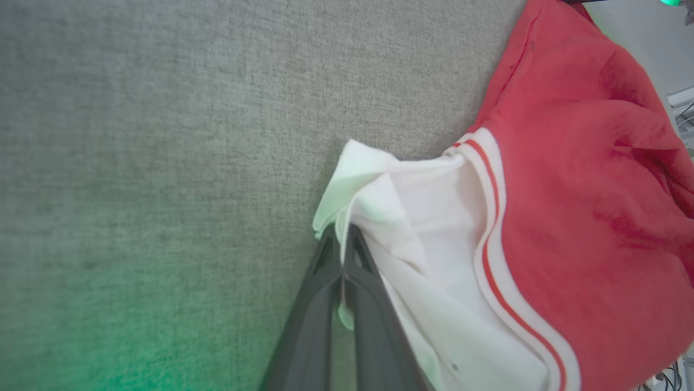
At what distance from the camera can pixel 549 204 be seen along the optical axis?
166mm

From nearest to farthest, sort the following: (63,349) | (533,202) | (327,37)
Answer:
(63,349) < (327,37) < (533,202)

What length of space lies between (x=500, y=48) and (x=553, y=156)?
0.075 m

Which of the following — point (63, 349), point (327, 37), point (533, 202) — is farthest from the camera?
point (533, 202)

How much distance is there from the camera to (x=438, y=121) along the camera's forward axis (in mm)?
126

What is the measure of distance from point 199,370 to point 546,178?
0.202 meters

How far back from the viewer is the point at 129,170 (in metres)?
0.077

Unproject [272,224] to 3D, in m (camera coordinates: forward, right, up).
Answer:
(0.091, -0.025, -0.012)

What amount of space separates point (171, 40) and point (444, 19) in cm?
12.0

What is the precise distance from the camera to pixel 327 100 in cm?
10.1

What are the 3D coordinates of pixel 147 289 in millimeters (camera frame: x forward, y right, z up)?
(77, -59, -30)

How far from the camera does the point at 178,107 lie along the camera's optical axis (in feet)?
0.274

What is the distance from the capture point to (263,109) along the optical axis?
0.093m

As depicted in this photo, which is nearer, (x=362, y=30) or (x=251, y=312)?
(x=251, y=312)

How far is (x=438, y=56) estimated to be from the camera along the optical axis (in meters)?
0.127

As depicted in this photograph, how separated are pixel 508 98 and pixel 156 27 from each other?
0.559 ft

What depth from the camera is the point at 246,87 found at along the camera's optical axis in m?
0.091

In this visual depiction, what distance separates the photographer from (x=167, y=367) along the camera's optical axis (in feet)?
0.252

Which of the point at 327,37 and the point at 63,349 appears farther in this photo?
the point at 327,37

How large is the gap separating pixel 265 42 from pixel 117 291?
9.3 cm

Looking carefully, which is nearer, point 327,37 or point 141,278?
point 141,278

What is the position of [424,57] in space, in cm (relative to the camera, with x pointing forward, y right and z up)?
(12.2, 3.6, 6.0)

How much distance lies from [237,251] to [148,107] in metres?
0.053
